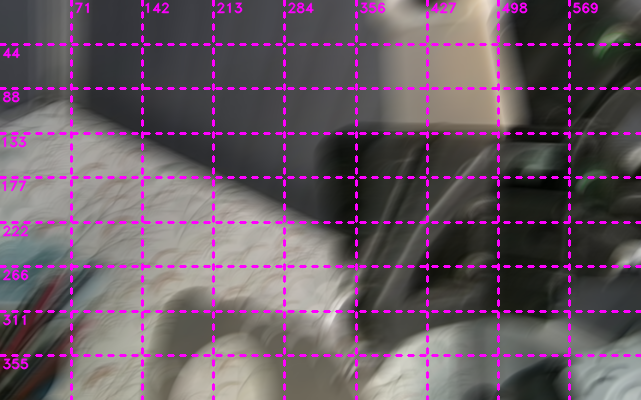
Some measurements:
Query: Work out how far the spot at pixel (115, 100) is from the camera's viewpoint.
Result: Around 76.7 centimetres.
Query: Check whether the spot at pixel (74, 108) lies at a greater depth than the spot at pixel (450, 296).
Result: Yes.
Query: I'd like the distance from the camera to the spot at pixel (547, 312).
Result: Around 17.4 centimetres.
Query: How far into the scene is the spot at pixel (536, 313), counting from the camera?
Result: Around 17.6 centimetres.
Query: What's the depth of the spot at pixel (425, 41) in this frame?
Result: Around 17.1 centimetres.
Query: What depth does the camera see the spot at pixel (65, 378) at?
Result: Around 31.4 centimetres.
